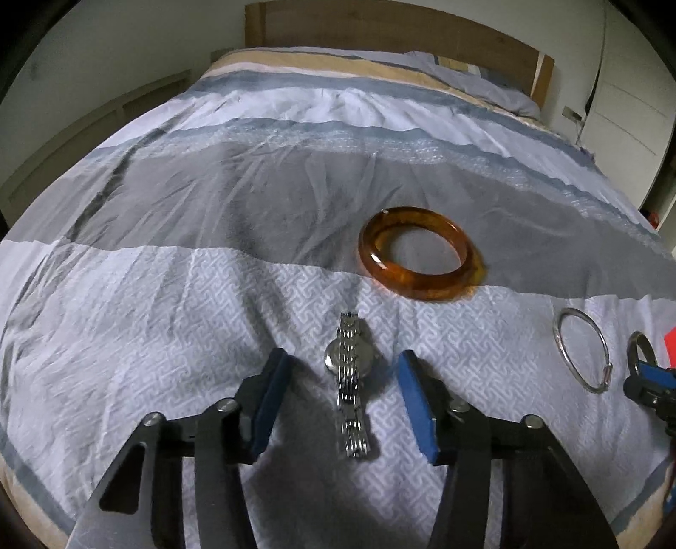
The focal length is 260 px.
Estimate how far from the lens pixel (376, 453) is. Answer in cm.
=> 8.4 cm
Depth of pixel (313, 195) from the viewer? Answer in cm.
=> 18.6 cm
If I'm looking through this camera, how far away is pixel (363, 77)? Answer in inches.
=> 28.9 in
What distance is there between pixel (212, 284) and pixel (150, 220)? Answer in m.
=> 0.099 m
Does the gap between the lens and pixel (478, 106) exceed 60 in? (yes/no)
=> no
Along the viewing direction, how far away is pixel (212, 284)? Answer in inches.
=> 5.0 in
